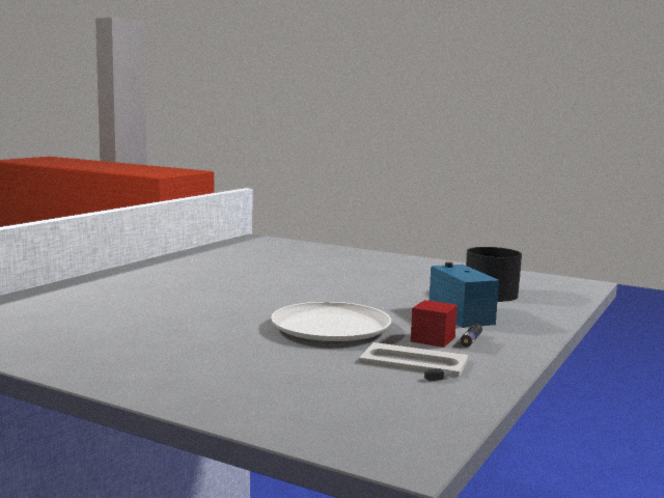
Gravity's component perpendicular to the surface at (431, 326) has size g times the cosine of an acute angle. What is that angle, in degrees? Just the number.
90
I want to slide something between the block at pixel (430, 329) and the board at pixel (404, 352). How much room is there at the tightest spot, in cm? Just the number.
4.1
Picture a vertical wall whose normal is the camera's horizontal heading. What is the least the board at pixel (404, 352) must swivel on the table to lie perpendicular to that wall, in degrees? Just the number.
72
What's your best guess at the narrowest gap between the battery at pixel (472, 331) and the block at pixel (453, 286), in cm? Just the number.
3.2
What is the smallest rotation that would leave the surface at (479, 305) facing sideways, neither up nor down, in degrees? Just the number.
0
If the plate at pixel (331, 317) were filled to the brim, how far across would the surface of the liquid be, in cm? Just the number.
17.8
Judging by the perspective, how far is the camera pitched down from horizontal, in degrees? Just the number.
11
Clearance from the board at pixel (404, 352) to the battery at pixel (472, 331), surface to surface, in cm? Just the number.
5.6
